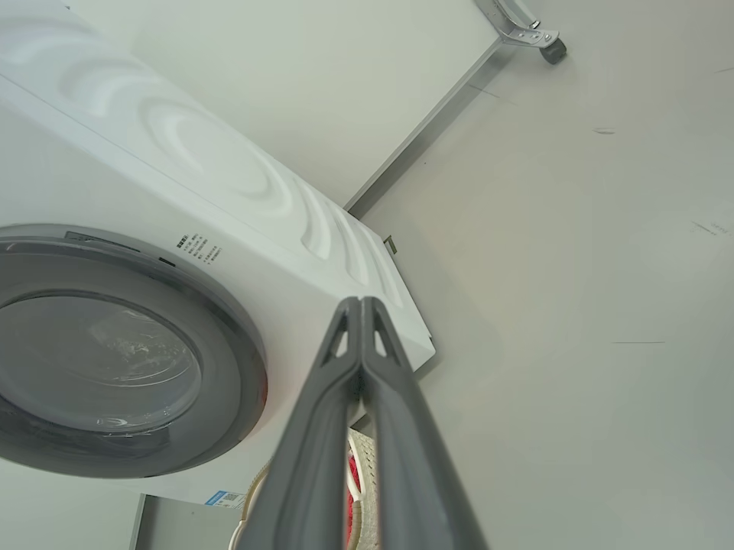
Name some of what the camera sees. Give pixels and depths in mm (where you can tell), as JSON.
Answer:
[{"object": "washing machine", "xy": [88, 176], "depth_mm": 375}, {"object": "red clothes", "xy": [355, 476]}, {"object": "caster wheel", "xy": [552, 51], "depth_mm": 785}]

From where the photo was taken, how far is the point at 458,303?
26.44 inches

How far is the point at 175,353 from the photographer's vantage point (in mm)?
528

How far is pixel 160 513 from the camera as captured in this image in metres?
1.131

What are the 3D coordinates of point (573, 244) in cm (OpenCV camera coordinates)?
(29.7, -4.3, 56.0)

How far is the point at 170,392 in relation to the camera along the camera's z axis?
22.22 inches

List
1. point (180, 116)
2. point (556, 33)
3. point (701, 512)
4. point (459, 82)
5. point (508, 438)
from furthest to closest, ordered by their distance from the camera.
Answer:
1. point (459, 82)
2. point (556, 33)
3. point (180, 116)
4. point (508, 438)
5. point (701, 512)

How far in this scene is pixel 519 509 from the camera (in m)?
0.417

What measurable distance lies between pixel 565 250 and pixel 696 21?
0.407m

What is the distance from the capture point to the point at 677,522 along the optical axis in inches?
12.54

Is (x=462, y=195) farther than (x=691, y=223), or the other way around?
(x=462, y=195)

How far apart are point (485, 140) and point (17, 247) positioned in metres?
0.844

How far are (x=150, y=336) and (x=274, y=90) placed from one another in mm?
628

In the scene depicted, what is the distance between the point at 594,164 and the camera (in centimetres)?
60.6

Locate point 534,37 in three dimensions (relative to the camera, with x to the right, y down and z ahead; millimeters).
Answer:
(345, -493, 822)

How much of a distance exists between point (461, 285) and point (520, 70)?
555 millimetres

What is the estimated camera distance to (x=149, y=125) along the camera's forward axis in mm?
485

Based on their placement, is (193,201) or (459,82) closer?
(193,201)
